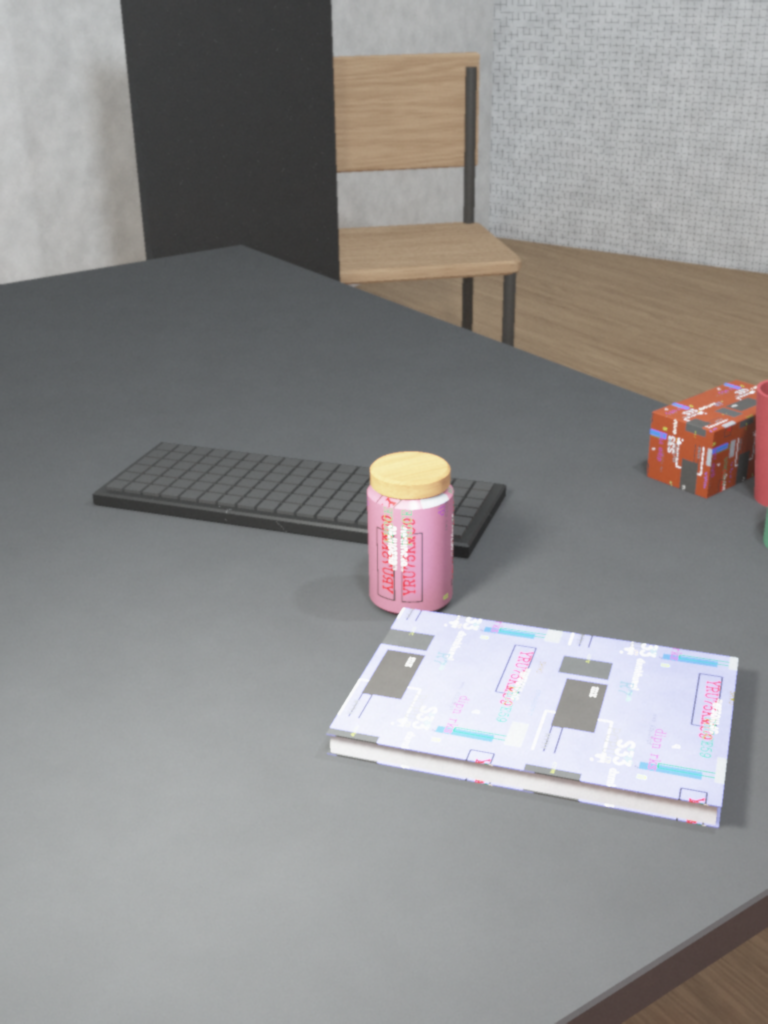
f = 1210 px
What is the distance between the camera and the jar located at column 410, row 532 (inches)?
34.8 inches
What is the distance between the camera and the point at column 7, row 619 (inches)?
36.5 inches
What is the distance between the camera and the point at column 650, row 704 (inches)?
30.9 inches
What is the distance between the camera and the keyboard located at column 276, row 494 (inches)?
42.9 inches
What is the distance between the camera and the book located at column 546, row 714 (inches)?
30.6 inches
